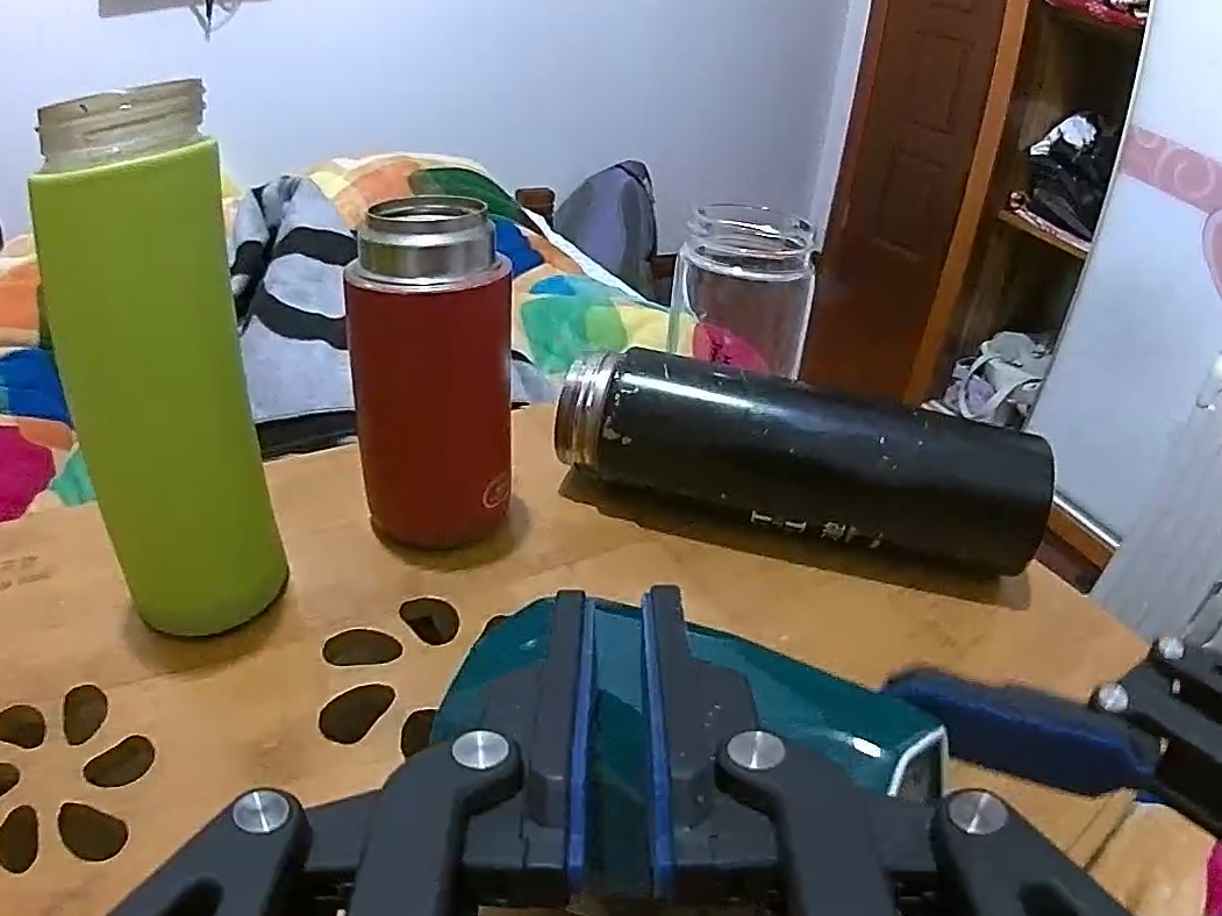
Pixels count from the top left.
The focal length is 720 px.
For the red thermos, the stationary target, which direction must the tall green bottle be moved horizontally in the image?
right

Tell me whether the red thermos needs to go down or up in the image to reach the cup.
down

Compared to the red thermos, is the black flask more to the left or to the right in this photo?
right

In terms of the image's left and right, which way does the cup go to reach the red thermos?
left

With the red thermos as the destination, does the cup travel closer to the camera or farther from the camera?
farther

To place the tall green bottle at the cup, would a person move it down or up in the picture?
down

Looking at this image, is the red thermos too wide for a gripper whose fingers open to 5 inches?
nope

If the gripper fingers can only open to 3 inches, is the black flask too wide to fit between them?
nope

